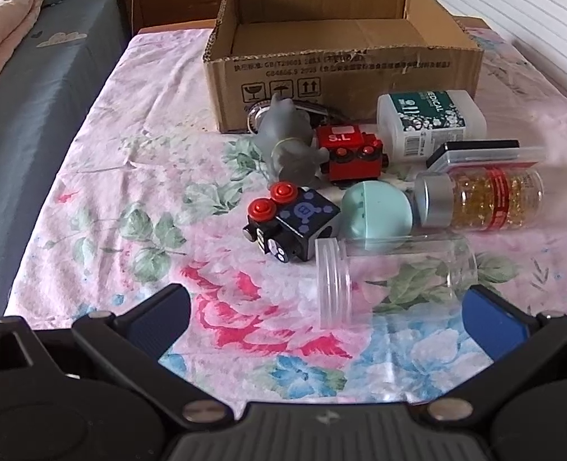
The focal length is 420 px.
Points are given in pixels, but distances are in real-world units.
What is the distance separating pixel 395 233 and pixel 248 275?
0.10 m

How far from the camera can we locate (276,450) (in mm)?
54

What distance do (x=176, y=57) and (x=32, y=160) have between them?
26.0cm

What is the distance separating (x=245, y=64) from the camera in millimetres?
323

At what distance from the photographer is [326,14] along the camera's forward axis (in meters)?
0.52

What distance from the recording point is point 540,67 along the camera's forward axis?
1.877 ft

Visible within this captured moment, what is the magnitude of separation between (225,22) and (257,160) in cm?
18.9

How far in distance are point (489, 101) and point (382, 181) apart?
0.19m

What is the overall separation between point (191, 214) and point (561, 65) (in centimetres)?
60.5

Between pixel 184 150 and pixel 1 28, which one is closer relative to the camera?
pixel 184 150

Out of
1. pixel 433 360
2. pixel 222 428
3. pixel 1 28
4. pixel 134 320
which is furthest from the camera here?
pixel 1 28

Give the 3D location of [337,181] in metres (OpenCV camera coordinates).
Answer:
(0.043, -0.039, 0.330)

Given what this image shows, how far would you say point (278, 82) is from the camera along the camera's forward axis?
0.34 m

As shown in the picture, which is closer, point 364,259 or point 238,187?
point 364,259

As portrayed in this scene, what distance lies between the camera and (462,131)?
1.023 feet

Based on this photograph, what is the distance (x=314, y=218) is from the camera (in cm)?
27.2

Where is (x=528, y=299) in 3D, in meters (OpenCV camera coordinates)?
(0.163, 0.050, 0.246)

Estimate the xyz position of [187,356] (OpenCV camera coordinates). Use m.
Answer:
(-0.058, 0.076, 0.241)

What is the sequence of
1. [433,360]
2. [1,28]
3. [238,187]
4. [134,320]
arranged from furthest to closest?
1. [1,28]
2. [238,187]
3. [433,360]
4. [134,320]

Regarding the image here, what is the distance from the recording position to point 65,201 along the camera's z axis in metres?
0.34

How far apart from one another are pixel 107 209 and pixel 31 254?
0.253 ft

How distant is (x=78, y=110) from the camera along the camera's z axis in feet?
2.34

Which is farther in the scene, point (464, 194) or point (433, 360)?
point (464, 194)
